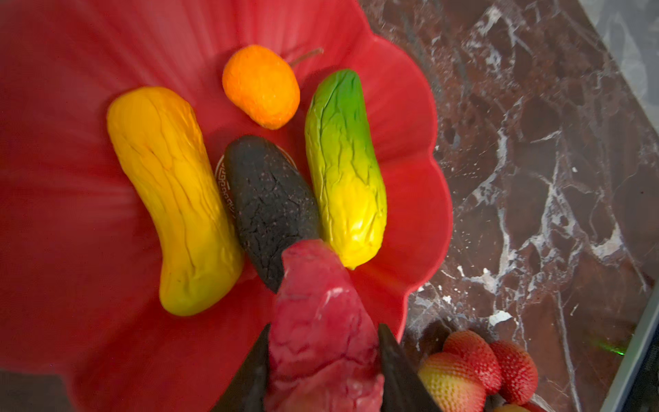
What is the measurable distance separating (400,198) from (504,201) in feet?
0.482

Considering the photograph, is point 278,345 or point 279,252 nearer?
point 278,345

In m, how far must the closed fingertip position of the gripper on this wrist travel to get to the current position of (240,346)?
0.066

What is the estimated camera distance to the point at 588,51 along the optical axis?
12.60 inches

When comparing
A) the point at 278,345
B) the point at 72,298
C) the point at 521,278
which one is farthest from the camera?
the point at 521,278

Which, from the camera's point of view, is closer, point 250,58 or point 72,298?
point 72,298

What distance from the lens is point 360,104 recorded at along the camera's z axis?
15.4cm

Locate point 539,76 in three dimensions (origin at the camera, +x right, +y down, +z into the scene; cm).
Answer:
(26.0, -14.7, 28.3)

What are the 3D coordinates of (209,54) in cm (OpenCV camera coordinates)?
(-8.1, -9.6, 15.7)

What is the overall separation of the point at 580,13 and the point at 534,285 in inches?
14.72

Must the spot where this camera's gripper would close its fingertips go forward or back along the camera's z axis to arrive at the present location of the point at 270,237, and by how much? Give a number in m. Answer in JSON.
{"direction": "forward", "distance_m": 0.029}

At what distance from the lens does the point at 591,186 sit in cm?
28.2

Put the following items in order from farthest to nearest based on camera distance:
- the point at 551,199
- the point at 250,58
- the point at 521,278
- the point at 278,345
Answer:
the point at 551,199 → the point at 521,278 → the point at 250,58 → the point at 278,345

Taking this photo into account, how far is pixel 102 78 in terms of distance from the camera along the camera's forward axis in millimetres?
127

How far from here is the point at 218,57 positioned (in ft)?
0.527

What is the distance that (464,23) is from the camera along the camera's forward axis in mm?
258

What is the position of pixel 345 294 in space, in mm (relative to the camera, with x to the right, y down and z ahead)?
(6, 29, 80)

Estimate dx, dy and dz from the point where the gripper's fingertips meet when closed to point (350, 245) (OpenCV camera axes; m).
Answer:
(0.014, -0.028, 0.043)

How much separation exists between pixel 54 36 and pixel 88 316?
12.7 cm

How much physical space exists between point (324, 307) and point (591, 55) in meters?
0.496

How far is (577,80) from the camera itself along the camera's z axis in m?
0.304

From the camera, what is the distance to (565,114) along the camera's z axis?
11.32 inches

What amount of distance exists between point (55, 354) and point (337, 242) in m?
0.129

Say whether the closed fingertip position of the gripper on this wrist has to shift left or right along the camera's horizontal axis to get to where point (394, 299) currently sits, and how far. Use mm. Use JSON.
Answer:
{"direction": "right", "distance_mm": 41}

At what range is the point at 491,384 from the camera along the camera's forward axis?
0.534 ft

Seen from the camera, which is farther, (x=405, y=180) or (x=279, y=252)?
(x=405, y=180)

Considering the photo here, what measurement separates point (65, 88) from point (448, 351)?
0.287m
